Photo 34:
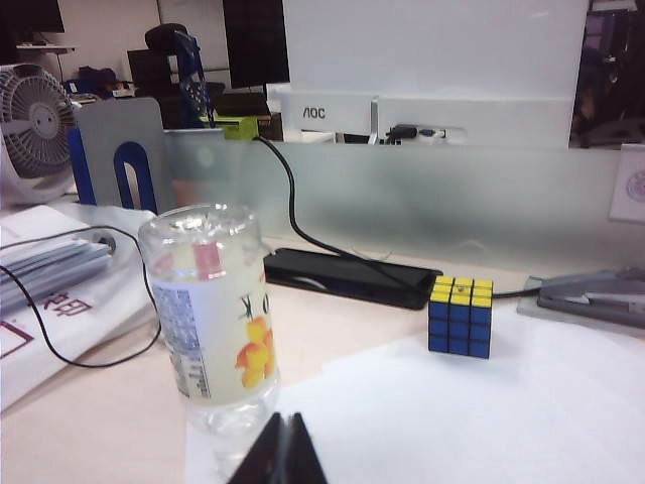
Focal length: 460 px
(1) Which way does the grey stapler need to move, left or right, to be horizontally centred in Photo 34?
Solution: left
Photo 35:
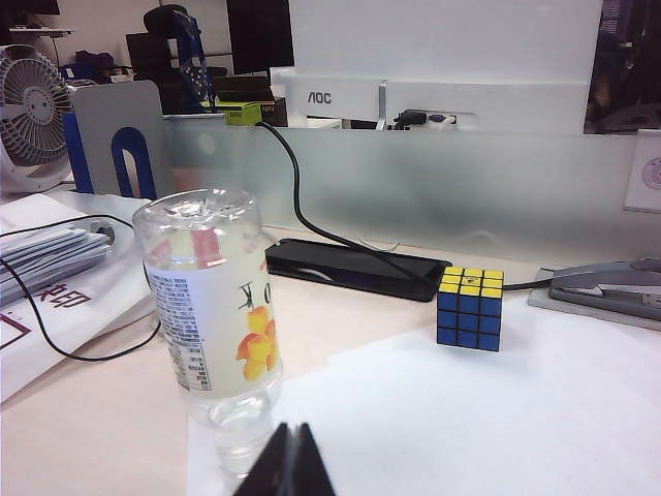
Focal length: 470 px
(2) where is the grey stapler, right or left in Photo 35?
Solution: right
